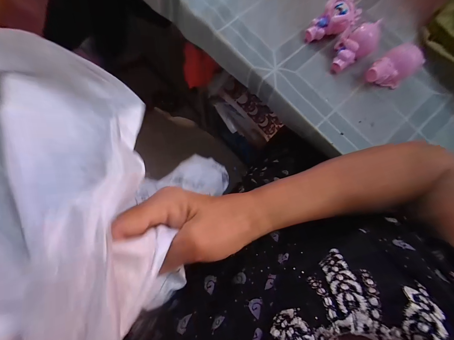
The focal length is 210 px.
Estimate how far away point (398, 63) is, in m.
0.338
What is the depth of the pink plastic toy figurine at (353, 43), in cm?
37.6
